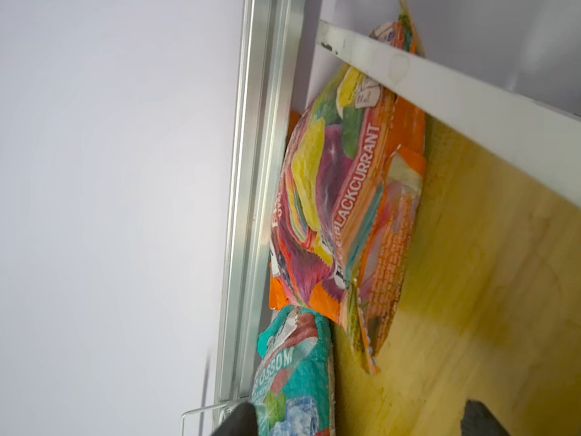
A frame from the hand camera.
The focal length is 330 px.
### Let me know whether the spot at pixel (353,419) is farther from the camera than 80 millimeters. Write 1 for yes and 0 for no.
1

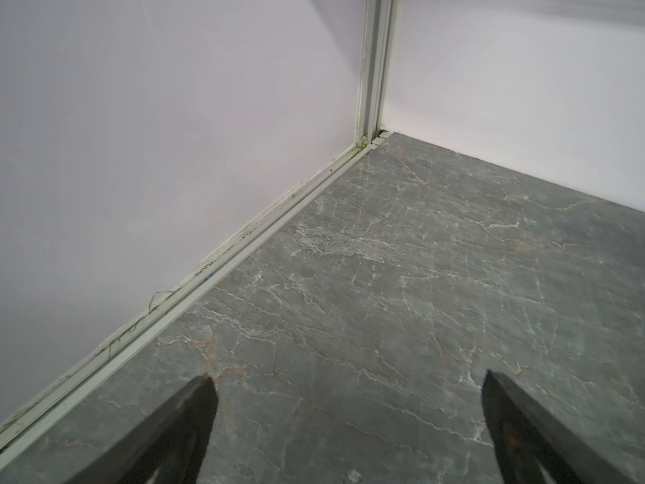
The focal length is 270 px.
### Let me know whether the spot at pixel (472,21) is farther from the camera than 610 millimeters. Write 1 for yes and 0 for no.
0

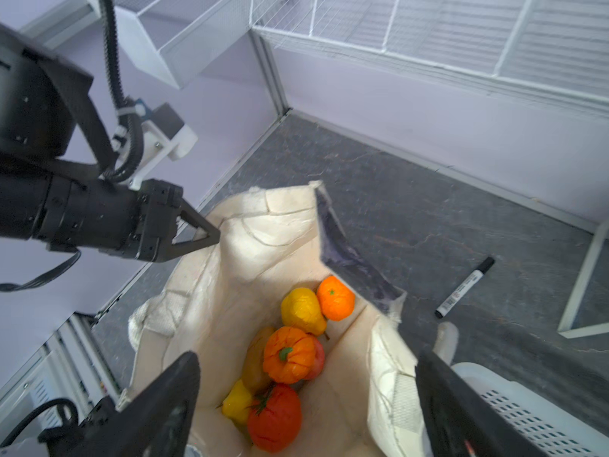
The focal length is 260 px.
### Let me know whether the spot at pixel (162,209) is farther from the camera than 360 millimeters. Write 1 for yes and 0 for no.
0

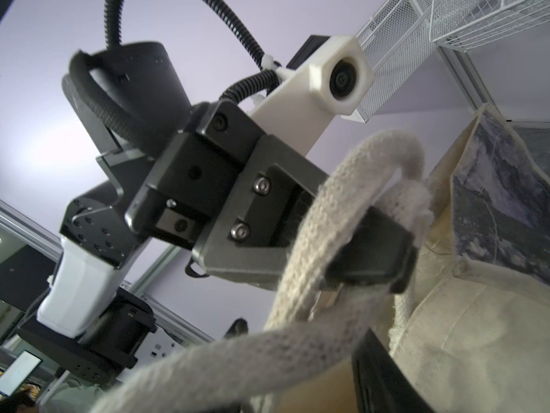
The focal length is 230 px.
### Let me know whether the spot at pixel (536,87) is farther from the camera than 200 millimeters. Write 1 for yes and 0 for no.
1

